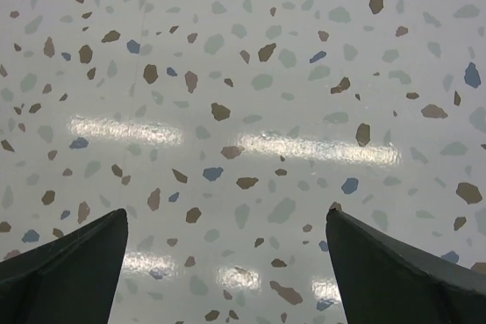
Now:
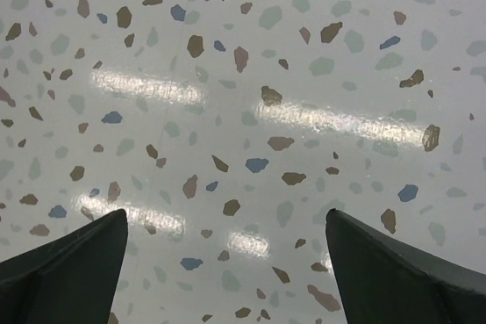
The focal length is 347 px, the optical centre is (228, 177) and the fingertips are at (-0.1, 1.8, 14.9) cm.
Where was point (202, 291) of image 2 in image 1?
[172, 299]
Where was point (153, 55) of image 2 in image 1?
[113, 85]
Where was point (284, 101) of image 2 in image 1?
[232, 114]
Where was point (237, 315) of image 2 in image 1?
[207, 319]
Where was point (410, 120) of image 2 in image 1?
[343, 121]
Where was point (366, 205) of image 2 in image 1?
[314, 200]
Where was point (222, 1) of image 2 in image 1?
[171, 34]
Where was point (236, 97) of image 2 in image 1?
[189, 114]
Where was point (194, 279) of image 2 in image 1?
[163, 288]
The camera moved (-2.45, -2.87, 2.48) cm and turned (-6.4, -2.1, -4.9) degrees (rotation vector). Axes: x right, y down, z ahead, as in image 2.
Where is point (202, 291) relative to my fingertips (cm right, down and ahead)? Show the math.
Same point in image 1: (172, 299)
Lens distortion: small
With the camera's turn undone = (172, 299) rotated by (6.4, 2.1, 4.9) degrees = (178, 252)
Shift in y = 252 − 291 = -39 px
Pixels from centre = 252 − 177 = 75 px
Depth = (focal length × move down − pixels from centre × move ahead) / shift = (347 × (-2.87) − 75 × 2.48) / (-39) = (-995.89 − 186) / (-39) = -1181.89 / (-39) = 30.3 cm
Right of the camera = (x − centre x) × depth / focal length = (202 − 228) × 30.3 / 347 = -2.3 cm
Down from the camera = (y − centre y) × depth / focal length = (291 − 177) × 30.3 / 347 = 10.0 cm
Offset = (right, down, depth) − fingertips = (-2.3, 10.0, 30.3) − (-0.1, 1.8, 14.9) = (-2.2, 8.2, 15.4) cm
Is that point where the fingertips would close? no
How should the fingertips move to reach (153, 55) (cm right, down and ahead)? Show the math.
Same point in image 1: (113, 85)
Lens distortion: small
With the camera's turn undone = (113, 85) rotated by (6.4, 2.1, 4.9) degrees = (133, 34)
Shift in y = 34 − 55 = -21 px
Pixels from centre = 34 − 177 = -143 px
Depth = (focal length × move down − pixels from centre × move ahead) / shift = (347 × (-2.87) − (-143) × 2.48) / (-21) = (-995.89 − (-354.64)) / (-21) = -641.25 / (-21) = 30.5 cm
Right of the camera = (x − centre x) × depth / focal length = (153 − 228) × 30.5 / 347 = -6.6 cm
Down from the camera = (y − centre y) × depth / focal length = (55 − 177) × 30.5 / 347 = -10.7 cm
Offset = (right, down, depth) − fingertips = (-6.6, -10.7, 30.5) − (-0.1, 1.8, 14.9) = (-6.5, -12.5, 15.6) cm
Is that point where the fingertips would close? no
